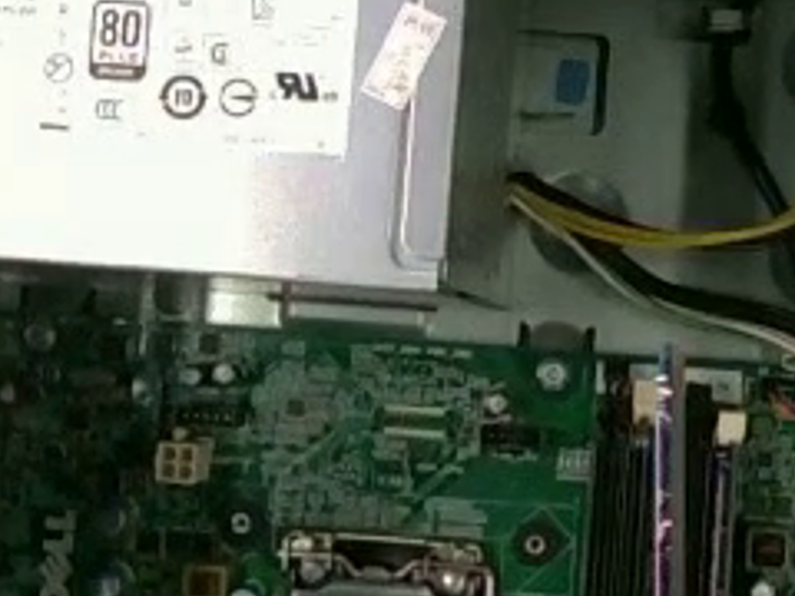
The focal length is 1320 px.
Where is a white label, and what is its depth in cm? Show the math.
Location: (392, 74)
Edges: (381, 101), (427, 10)
Size in pixels = √((427 - 381)² + (101 - 10)²) = 102 px
Real size ≈ 1.5 cm
Depth = focal length · real size / size in pixels = 1320 · 1.5 / 102 = 19.4 cm
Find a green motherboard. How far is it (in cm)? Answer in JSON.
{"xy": [260, 577], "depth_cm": 33.1}
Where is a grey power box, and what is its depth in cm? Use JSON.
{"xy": [71, 4], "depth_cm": 19.6}
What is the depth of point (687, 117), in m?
0.348
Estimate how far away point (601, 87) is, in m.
0.350
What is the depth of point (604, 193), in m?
0.345
